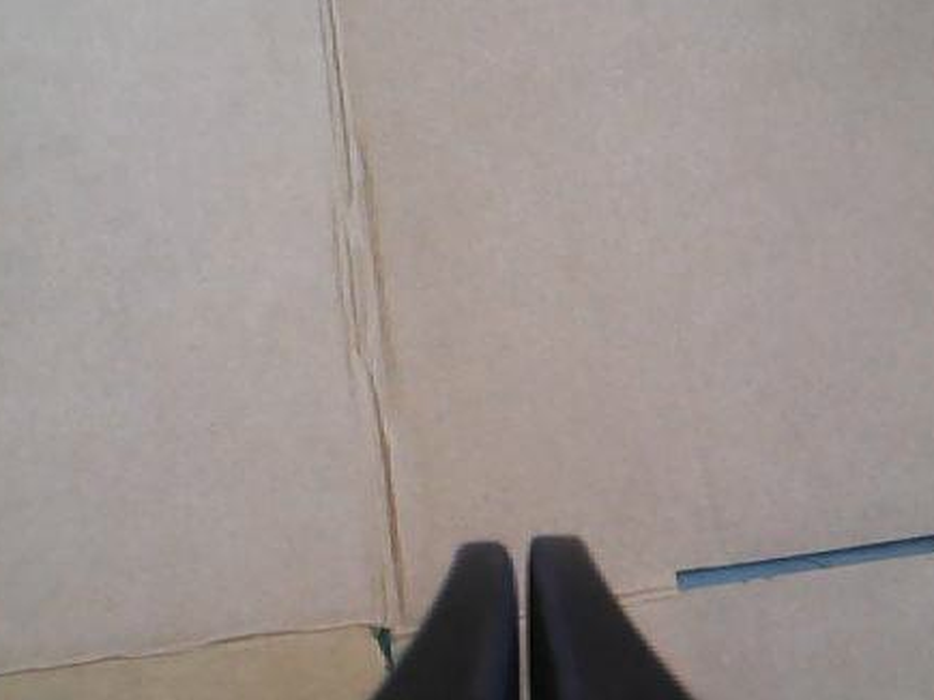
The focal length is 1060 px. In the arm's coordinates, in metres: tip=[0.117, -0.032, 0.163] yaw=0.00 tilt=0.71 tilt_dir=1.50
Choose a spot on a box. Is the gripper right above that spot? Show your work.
Box: at (692, 200)
Where the gripper would land: (493, 664)
Error right in the picture ≈ 0.050 m
Error up in the picture ≈ 0.105 m
Picture right, in the arm's axes = (cos(yaw), sin(yaw)) = (cos(0.00), sin(0.00)) = (1.000, 0.000)
Picture up, in the arm's axes = (-sin(yaw), cos(yaw)) = (0.000, 1.000)
Move = error right × picture right + error up × picture up = 0.050 × (1.000, 0.000) + 0.105 × (0.000, 1.000) = (0.050, 0.105) m
New position = tip + move = (0.117, -0.032) + (0.050, 0.105) = (0.167, 0.073) m
Length of the move = √(0.050² + 0.105²) = 0.116 m
Lined up (within 0.02 m)? 0.116 ≥ 0.02, so no
